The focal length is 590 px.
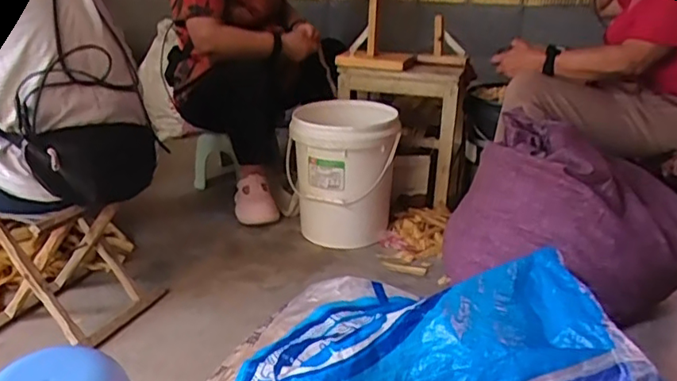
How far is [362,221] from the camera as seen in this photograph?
1.566 metres

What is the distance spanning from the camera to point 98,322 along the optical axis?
1234mm

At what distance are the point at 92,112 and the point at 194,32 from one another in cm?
59.2

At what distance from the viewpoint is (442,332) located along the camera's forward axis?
67.9cm

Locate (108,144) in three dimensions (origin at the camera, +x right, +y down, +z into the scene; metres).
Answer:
(-0.441, -0.089, 1.109)

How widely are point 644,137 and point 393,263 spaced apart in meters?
0.774

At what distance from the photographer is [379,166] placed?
1480mm

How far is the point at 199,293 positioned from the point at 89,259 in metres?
0.306

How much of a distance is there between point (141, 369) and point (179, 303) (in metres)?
0.252

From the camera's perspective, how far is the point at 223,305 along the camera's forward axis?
1302 mm

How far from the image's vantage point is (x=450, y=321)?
0.684m

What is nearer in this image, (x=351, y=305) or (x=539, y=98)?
(x=351, y=305)

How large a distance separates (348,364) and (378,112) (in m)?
1.031

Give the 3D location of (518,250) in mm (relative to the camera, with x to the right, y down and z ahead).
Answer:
(375, 125, 1233)

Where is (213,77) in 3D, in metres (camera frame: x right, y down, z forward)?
(-0.352, -0.319, 1.644)

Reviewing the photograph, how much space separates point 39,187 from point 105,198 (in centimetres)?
11.9

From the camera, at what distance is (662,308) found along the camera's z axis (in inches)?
51.52

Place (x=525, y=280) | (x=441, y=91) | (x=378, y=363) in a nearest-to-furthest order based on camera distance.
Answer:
(x=378, y=363)
(x=525, y=280)
(x=441, y=91)

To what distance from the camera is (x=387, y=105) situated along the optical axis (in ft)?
5.200

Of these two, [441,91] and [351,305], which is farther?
[441,91]

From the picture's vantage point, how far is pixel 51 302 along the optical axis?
114.0 cm

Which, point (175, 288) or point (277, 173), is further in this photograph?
point (277, 173)

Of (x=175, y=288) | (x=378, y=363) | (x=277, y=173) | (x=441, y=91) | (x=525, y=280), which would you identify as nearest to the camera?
(x=378, y=363)
